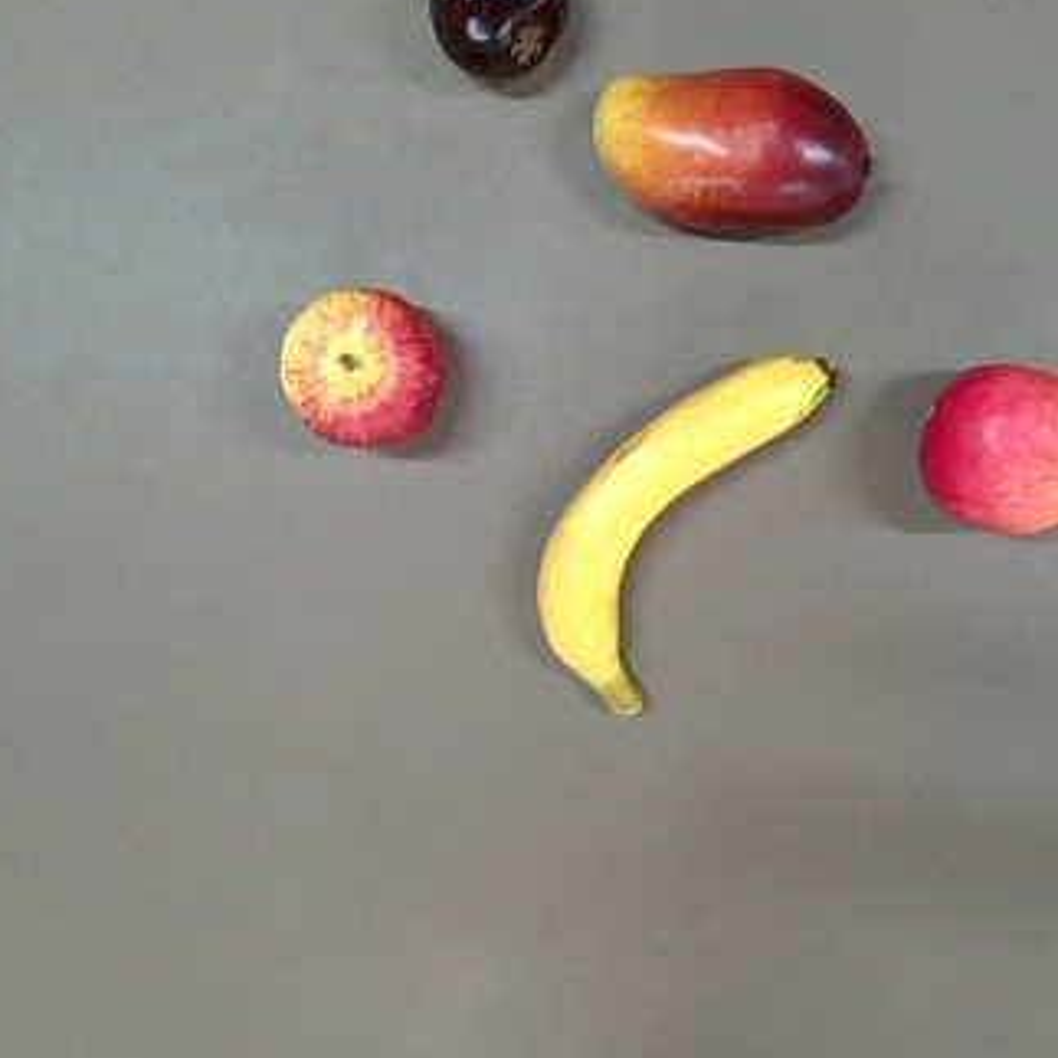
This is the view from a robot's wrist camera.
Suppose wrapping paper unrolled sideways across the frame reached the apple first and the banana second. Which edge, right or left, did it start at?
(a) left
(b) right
a
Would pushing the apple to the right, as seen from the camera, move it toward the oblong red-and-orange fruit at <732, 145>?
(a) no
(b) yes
b
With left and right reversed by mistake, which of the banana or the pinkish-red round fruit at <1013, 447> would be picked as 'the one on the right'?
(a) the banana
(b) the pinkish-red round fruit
a
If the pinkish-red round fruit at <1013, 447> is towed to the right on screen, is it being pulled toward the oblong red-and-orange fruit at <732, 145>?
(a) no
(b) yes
a
